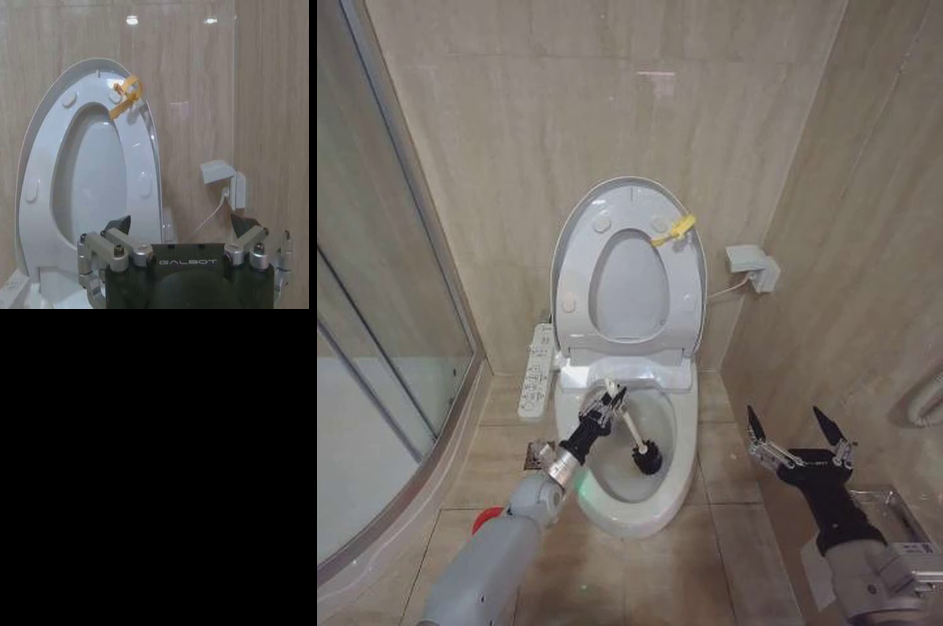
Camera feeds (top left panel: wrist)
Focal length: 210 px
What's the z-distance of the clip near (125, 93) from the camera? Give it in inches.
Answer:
22.3 in
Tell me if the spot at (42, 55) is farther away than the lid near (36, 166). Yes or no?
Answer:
yes
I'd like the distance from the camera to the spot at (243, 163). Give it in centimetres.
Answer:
76.1 cm
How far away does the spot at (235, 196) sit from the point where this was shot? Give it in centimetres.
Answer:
75.2 cm
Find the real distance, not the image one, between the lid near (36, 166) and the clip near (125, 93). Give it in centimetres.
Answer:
28.7 cm
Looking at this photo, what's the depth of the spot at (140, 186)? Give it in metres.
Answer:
0.549 m
